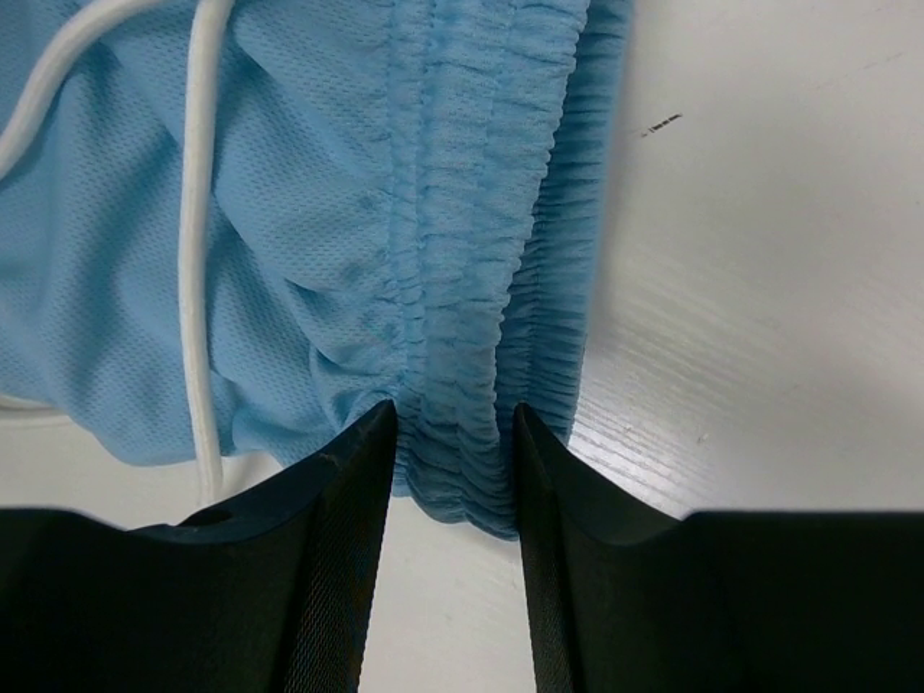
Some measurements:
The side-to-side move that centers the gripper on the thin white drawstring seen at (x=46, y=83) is 10.6 cm to the left.
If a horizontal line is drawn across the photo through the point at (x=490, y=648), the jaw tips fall above it.
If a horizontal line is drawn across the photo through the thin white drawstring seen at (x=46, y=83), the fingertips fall below it.
